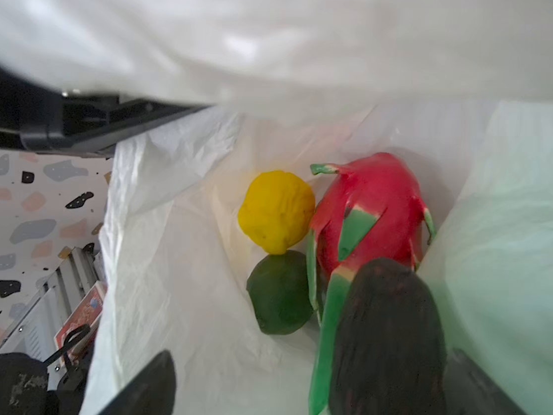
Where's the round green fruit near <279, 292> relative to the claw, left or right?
left
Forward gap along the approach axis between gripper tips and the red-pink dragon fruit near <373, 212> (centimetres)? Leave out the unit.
14.7
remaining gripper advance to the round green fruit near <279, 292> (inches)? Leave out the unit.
5.7
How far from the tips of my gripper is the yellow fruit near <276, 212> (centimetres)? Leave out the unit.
19.6
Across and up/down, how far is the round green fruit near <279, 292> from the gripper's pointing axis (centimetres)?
2.3 left, 11.7 down
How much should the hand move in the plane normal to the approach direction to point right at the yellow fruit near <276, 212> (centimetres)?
2.6 left, 6.8 down
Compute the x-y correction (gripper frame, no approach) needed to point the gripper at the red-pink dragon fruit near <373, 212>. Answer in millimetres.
49 right, 46 down
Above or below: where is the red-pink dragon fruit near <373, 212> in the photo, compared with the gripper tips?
above
